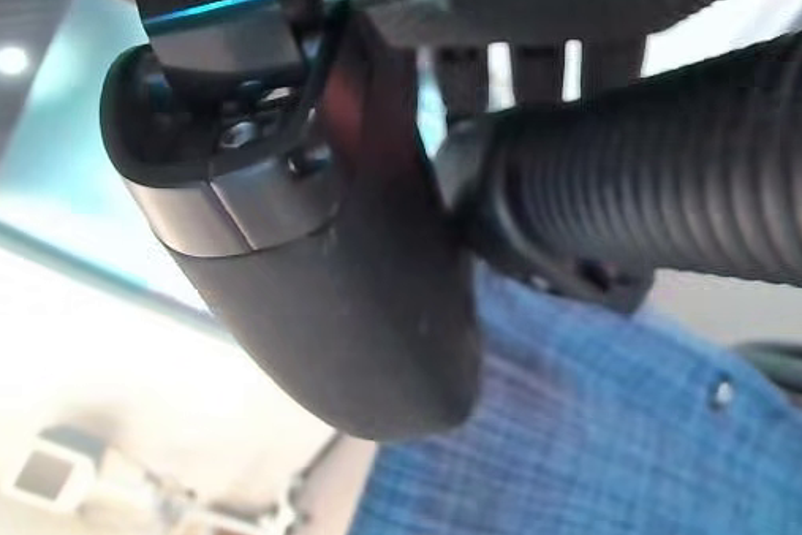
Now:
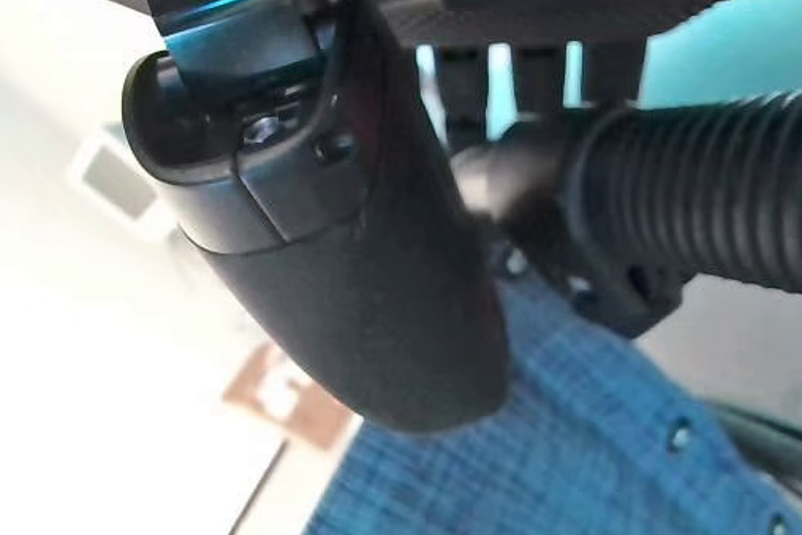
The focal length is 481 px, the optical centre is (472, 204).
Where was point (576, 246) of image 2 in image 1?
moved
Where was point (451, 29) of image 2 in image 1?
on the gripper
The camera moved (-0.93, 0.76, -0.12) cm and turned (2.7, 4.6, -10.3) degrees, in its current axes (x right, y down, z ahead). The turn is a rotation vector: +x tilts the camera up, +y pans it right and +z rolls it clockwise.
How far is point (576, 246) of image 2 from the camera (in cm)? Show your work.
Same point in image 1: it moved, so can't triangulate
Depth by eye ≈ 9.7 cm
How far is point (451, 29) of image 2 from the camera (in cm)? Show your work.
Same point in image 1: it moves with the camera, so can't triangulate
Depth by eye ≈ 7.0 cm
